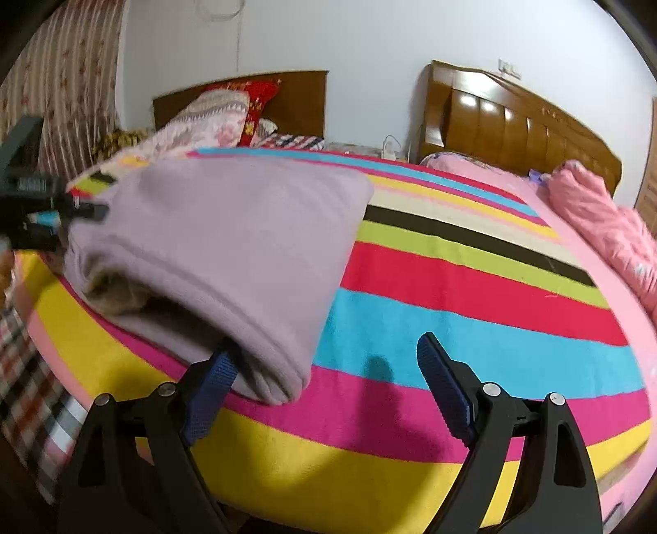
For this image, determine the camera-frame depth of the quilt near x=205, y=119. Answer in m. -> 1.059 m.
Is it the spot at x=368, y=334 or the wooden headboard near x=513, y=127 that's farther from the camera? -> The wooden headboard near x=513, y=127.
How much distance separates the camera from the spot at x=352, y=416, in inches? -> 4.4 in.
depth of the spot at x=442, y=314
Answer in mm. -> 175 mm.
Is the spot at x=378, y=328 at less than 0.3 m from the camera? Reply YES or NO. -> YES.
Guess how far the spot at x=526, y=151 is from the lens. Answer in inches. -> 41.7 in.
